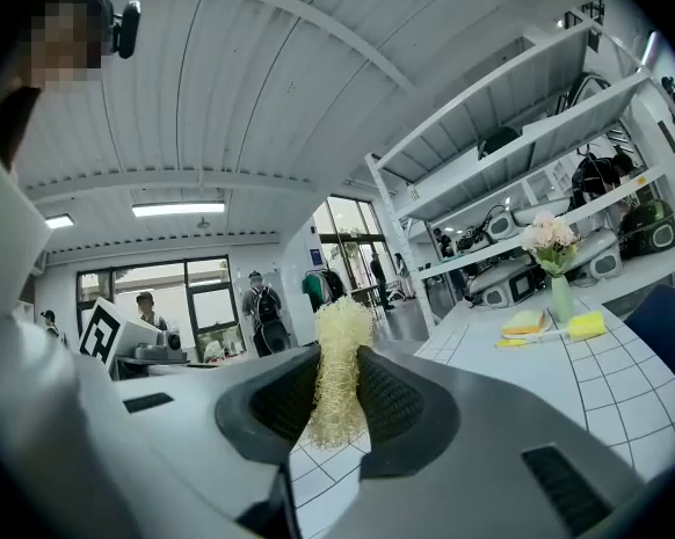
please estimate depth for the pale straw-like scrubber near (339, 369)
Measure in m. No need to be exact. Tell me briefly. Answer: Maybe 0.1 m.
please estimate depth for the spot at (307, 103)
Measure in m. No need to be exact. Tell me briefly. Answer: Maybe 1.3 m.
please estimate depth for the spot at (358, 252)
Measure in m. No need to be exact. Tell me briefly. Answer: Maybe 5.5 m.
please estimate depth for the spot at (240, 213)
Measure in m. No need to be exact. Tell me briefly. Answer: Maybe 2.8 m.
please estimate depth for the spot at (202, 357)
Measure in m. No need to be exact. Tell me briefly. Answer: Maybe 2.7 m.
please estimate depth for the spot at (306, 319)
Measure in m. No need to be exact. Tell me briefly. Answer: Maybe 3.5 m.
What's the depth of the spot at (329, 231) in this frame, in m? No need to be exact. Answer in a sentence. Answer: It's 5.1 m away.
